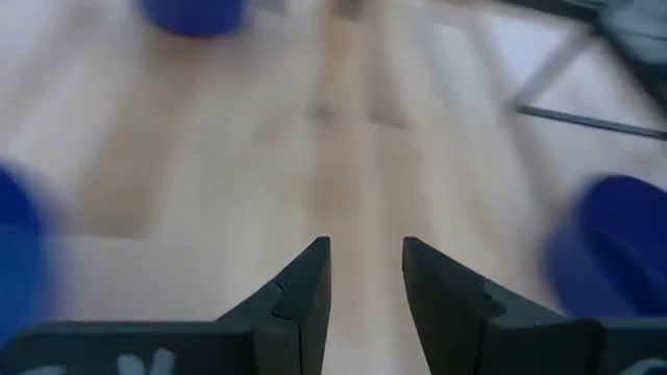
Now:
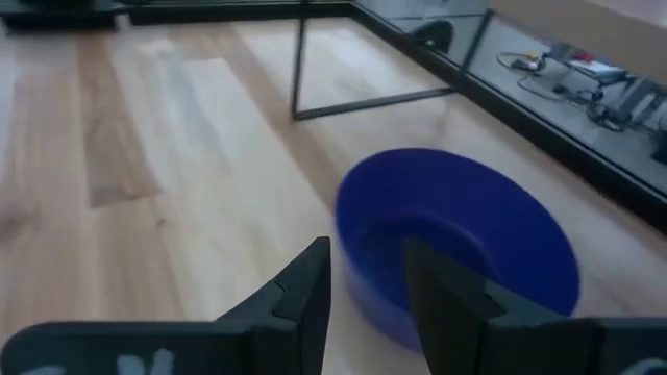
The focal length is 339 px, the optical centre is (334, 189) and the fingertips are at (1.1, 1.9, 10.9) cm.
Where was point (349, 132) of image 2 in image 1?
[564, 142]
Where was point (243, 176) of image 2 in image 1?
[473, 144]
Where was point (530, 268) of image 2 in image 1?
out of view
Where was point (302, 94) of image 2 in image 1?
[532, 90]
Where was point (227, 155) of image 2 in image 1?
[462, 120]
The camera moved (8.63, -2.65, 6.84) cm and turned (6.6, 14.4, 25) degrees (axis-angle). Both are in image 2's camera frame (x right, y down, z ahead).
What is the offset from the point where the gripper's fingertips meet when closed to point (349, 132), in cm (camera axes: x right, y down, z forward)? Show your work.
Same point in image 1: (564, 142)
Lens distortion: small
Corrected for the turn = (564, 142) rotated by (-6.6, -14.4, -25) degrees = (428, 120)
Shift in x = 428 - 349 = 79 px
Pixels from centre = 428 - 334 = 94 px
Depth = (focal length · move right - pixels from centre · move ahead) / shift = (339 · 8.63 - 94 · 6.84) / 79 = (2925.57 - 642.96) / 79 = 2282.61 / 79 = 28.9 cm
Right of the camera = (x - centre x) · depth / focal length = (349 - 334) · 28.9 / 339 = 1.3 cm
Down from the camera = (y - centre y) · depth / focal length = (132 - 189) · 28.9 / 339 = -4.9 cm
From the fingertips = (right, down, depth) - fingertips = (1.3, -4.9, 28.9) - (1.1, 1.9, 10.9) = (0.2, -6.8, 18.0) cm
Between the fingers? no
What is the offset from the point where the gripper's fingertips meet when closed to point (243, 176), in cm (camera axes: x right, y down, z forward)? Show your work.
Same point in image 1: (473, 144)
Lens distortion: small
Corrected for the turn = (473, 144) rotated by (-6.6, -14.4, -25) degrees = (361, 151)
Shift in x = 361 - 243 = 118 px
Pixels from centre = 361 - 334 = 27 px
Depth = (focal length · move right - pixels from centre · move ahead) / shift = (339 · 8.63 - 27 · 6.84) / 118 = (2925.57 - 184.68) / 118 = 2740.89 / 118 = 23.2 cm
Right of the camera = (x - centre x) · depth / focal length = (243 - 334) · 23.2 / 339 = -6.2 cm
Down from the camera = (y - centre y) · depth / focal length = (176 - 189) · 23.2 / 339 = -0.9 cm
From the fingertips = (right, down, depth) - fingertips = (-6.2, -0.9, 23.2) - (1.1, 1.9, 10.9) = (-7.3, -2.8, 12.3) cm
Between the fingers? no
